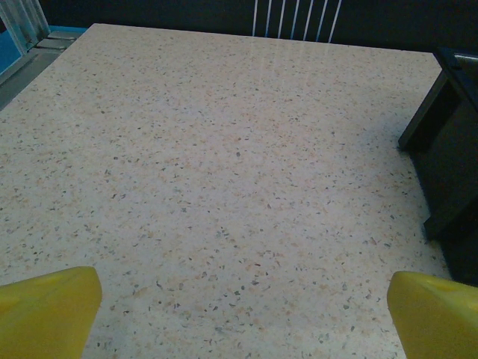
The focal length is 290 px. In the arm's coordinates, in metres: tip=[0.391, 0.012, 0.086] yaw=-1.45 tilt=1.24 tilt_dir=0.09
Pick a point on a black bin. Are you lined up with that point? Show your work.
Black bin: at (447, 164)
Spot straight below the gripper: (231, 349)
Gap right in the picture ≈ 0.145 m
Gap up in the picture ≈ 0.107 m
Picture right, in the arm's axes = (cos(yaw), sin(yaw)) = (cos(-1.45), sin(-1.45)) = (0.121, -0.993)
Picture up, in the arm's axes = (-sin(yaw), cos(yaw)) = (0.993, 0.121)
Move = gap right × picture right + gap up × picture up = 0.145 × (0.121, -0.993) + 0.107 × (0.993, 0.121) = (0.124, -0.131) m
Goal = tip + move = (0.391, 0.012) + (0.124, -0.131) = (0.515, -0.119) m
Distance to move = √(0.124² + (-0.131)²) = 0.180 m
Lined up (within 0.02 m)? 0.180 ≥ 0.02, so no
